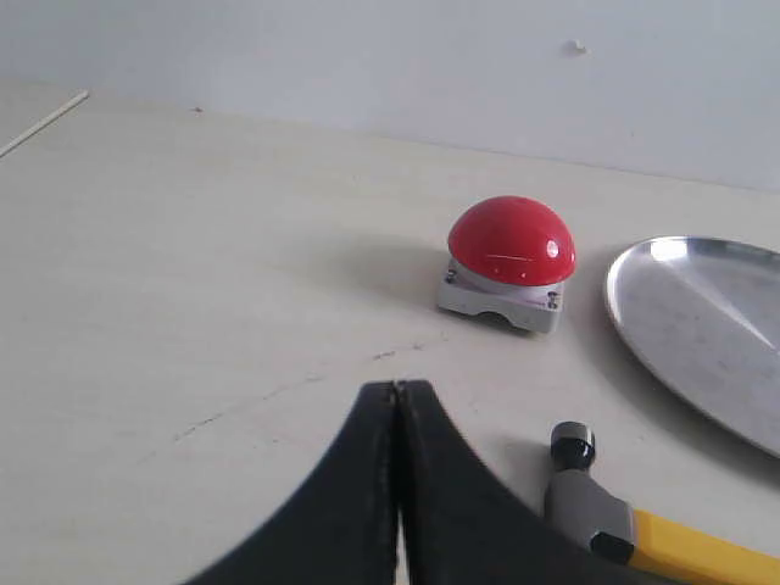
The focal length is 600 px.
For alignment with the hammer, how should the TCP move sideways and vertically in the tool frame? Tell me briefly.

About 9.5 cm right and 13.3 cm down.

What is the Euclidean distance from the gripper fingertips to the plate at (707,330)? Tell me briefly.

Close to 41.2 cm.

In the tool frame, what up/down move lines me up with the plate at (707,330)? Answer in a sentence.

It's 13.3 cm down in the gripper's frame.

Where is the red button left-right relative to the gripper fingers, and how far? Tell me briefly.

Looks like 8.2 cm right.

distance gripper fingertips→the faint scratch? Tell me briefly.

25.2 cm from the fingertips.

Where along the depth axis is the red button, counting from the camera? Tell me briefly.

40.7 cm or so.

